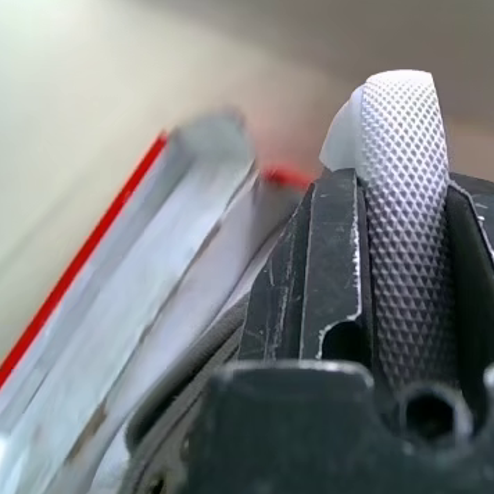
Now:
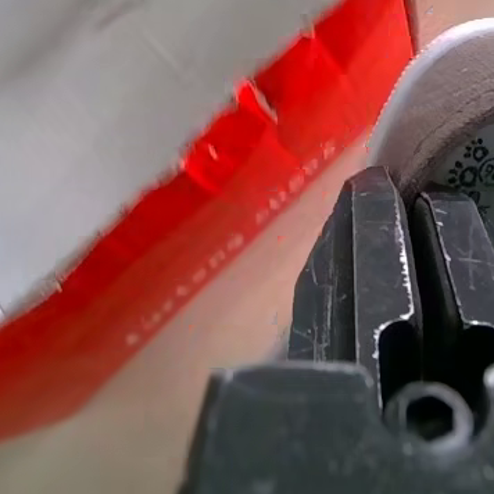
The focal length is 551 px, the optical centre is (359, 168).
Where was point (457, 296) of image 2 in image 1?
on the gripper
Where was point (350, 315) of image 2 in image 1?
on the gripper
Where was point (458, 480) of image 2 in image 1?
on the gripper
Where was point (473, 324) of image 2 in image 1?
on the gripper
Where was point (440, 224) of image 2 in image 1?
on the gripper
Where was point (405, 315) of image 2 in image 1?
on the gripper
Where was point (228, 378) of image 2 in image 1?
on the gripper
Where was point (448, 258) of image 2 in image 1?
on the gripper
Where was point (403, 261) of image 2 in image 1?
on the gripper
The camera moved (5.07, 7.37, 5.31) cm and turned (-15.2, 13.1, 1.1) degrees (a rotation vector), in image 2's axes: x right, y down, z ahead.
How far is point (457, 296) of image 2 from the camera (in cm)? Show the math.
Match in image 1: it moves with the camera, so can't triangulate
Estimated depth ≈ 6.4 cm
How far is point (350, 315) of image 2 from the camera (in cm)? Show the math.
Match in image 1: it moves with the camera, so can't triangulate
Estimated depth ≈ 6.1 cm
